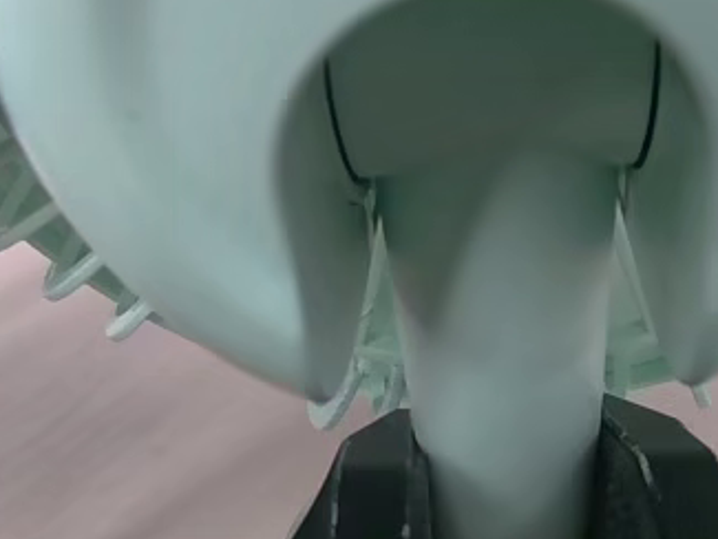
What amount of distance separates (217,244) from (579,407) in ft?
0.118

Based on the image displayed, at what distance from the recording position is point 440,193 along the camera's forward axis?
6.4 cm

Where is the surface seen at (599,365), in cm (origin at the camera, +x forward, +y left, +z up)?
(7.5, -2.1, -0.9)

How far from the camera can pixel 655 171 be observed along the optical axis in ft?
0.203

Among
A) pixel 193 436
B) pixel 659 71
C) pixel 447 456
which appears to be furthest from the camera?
pixel 193 436

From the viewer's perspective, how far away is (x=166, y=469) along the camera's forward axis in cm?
25.3

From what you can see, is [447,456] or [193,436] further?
[193,436]

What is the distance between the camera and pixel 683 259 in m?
0.060

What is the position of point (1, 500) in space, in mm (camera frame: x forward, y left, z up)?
(256, 104, -68)

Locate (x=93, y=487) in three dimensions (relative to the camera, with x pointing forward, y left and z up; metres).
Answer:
(0.253, 0.077, -0.064)

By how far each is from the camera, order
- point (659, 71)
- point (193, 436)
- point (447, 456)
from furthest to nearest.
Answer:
point (193, 436) → point (447, 456) → point (659, 71)

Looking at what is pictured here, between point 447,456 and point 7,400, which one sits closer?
point 447,456

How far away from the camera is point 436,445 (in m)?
0.078

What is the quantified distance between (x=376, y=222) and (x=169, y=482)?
0.196 metres

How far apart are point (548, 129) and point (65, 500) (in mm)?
227

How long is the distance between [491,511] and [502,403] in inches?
0.50

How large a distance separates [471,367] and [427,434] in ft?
0.033

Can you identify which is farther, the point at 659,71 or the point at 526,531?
the point at 526,531

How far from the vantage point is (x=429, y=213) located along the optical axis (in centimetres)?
6.6

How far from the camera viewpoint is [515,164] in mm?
62

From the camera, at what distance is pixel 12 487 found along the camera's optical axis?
260mm

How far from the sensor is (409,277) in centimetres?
7.0
